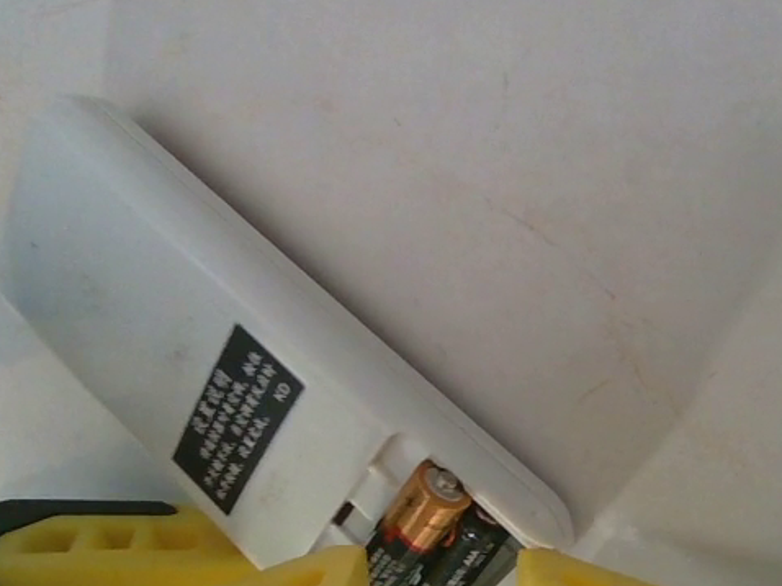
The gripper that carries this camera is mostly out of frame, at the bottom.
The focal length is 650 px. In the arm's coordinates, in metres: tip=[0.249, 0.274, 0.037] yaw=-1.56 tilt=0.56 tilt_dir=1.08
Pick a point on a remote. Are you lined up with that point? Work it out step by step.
Remote: at (161, 267)
Spot straight below the gripper: (475, 545)
Gap right in the picture: about -0.065 m
Gap up in the picture: about 0.043 m
Picture right, in the arm's axes = (cos(yaw), sin(yaw)) = (cos(-1.56), sin(-1.56)) = (0.011, -1.000)
Picture up, in the arm's axes = (-sin(yaw), cos(yaw)) = (1.000, 0.011)
Move = gap right * picture right + gap up * picture up = -0.065 * (0.011, -1.000) + 0.043 * (1.000, 0.011) = (0.042, 0.065) m
Target = tip + move = (0.249, 0.274) + (0.042, 0.065) = (0.291, 0.339) m
Length of the move = sqrt(0.042^2 + 0.065^2) = 0.077 m
Lined up (within 0.02 m)? 0.077 >= 0.02, so no
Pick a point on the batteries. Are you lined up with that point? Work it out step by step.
Batteries: at (424, 568)
Spot straight below the gripper: (475, 545)
Gap right in the picture: about -0.009 m
Gap up in the picture: about -0.006 m
Picture right, in the arm's axes = (cos(yaw), sin(yaw)) = (cos(-1.56), sin(-1.56)) = (0.011, -1.000)
Picture up, in the arm's axes = (-sin(yaw), cos(yaw)) = (1.000, 0.011)
Move = gap right * picture right + gap up * picture up = -0.009 * (0.011, -1.000) + (-0.006) * (1.000, 0.011) = (-0.006, 0.009) m
Target = tip + move = (0.249, 0.274) + (-0.006, 0.009) = (0.243, 0.283) m
Length of the move = sqrt((-0.006)^2 + 0.009^2) = 0.011 m
Lined up (within 0.02 m)? 0.011 < 0.02, so yes
